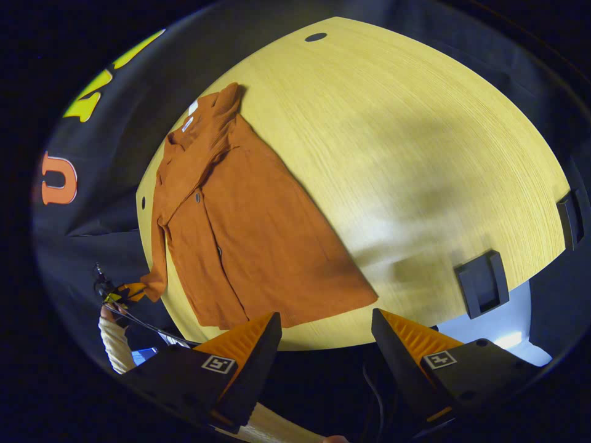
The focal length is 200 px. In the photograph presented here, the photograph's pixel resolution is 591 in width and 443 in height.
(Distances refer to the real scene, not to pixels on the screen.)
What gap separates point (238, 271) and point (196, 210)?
0.175 metres

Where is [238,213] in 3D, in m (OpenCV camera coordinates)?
(-0.096, -0.015, 0.322)

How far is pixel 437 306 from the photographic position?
0.575ft

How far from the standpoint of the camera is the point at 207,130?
1.104ft

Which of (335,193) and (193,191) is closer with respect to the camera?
(335,193)

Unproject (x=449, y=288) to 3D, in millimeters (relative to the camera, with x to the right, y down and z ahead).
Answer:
(179, 91, 168)

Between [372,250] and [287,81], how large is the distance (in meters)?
0.368

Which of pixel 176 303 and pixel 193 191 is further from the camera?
pixel 176 303

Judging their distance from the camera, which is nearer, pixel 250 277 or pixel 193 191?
pixel 250 277

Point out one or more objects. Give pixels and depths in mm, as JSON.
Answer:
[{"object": "shirt", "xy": [237, 240], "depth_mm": 323}]

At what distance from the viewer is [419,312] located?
187 millimetres

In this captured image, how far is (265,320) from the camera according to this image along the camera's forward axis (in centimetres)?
12.1

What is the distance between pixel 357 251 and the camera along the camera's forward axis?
0.754 feet

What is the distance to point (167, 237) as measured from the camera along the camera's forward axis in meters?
0.486

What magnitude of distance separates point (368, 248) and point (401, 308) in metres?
0.101

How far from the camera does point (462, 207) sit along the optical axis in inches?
6.39

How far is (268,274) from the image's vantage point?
29.2cm

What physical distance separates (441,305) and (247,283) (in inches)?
11.64
